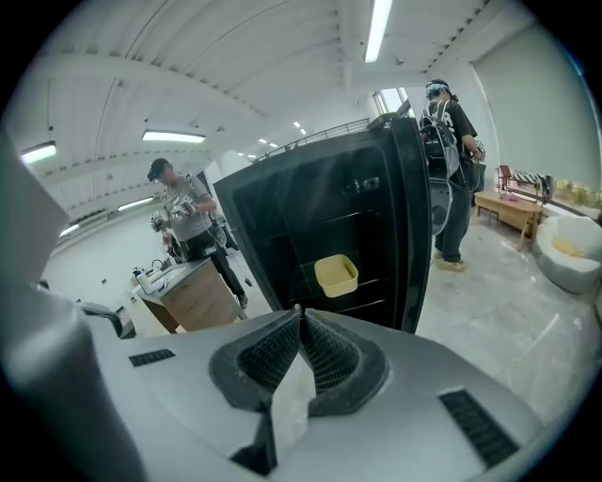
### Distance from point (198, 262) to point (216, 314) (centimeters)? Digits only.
42.7

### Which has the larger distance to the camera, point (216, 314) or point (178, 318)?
point (216, 314)

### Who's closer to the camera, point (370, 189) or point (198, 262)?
point (370, 189)

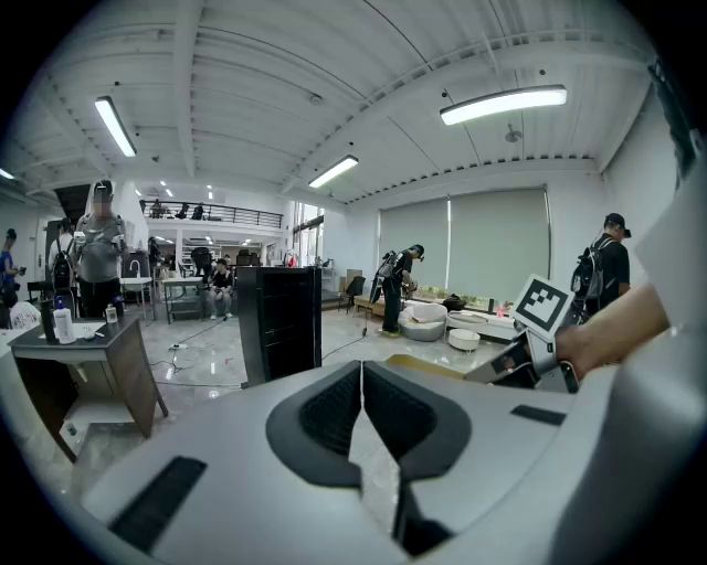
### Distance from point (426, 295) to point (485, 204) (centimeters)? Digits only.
221.7

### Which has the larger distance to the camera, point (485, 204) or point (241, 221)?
point (241, 221)

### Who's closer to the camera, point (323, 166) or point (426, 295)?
point (323, 166)

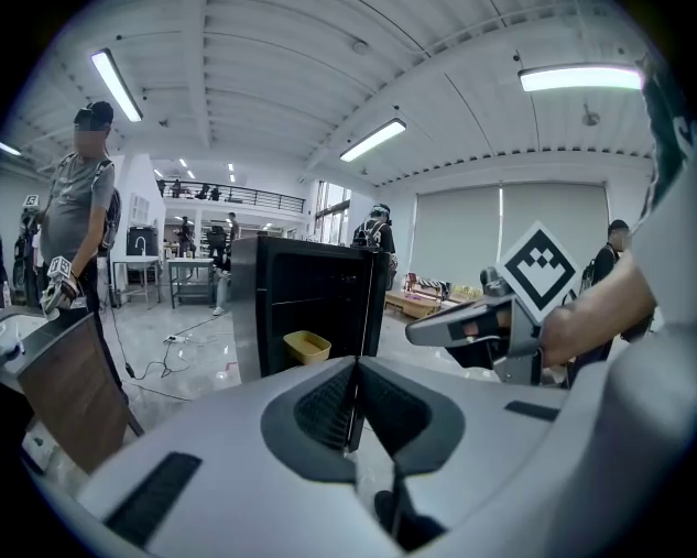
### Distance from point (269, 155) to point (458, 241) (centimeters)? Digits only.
395.3

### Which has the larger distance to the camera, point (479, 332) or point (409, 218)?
point (409, 218)

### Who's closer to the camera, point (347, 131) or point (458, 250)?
point (347, 131)

